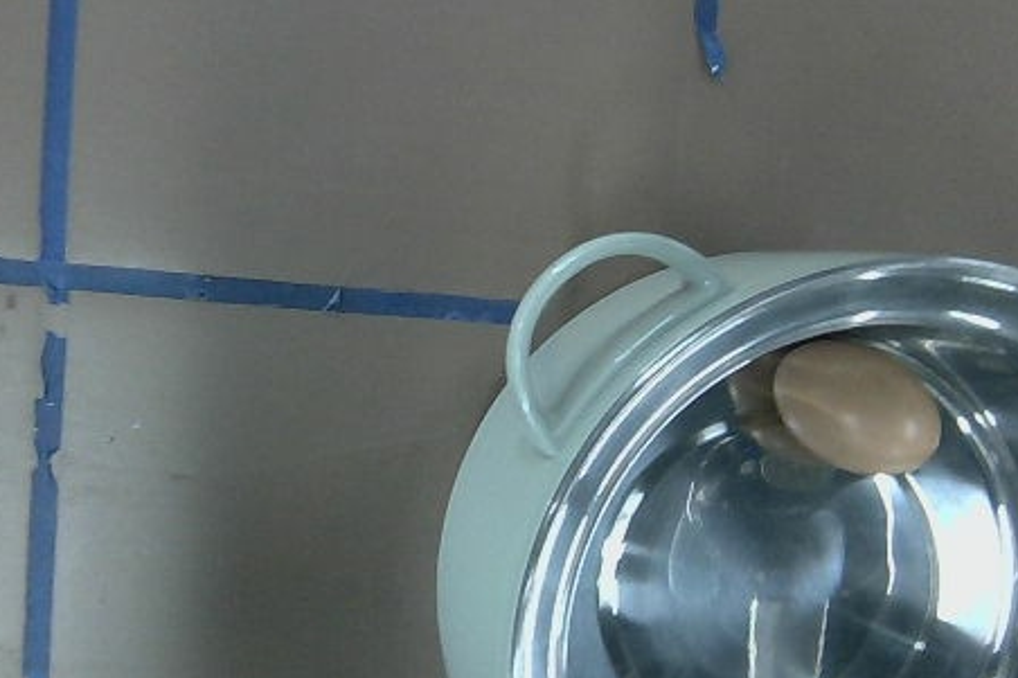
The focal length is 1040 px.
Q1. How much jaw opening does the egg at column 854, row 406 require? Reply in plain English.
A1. Edge to edge, the egg at column 854, row 406 spans 55 mm.

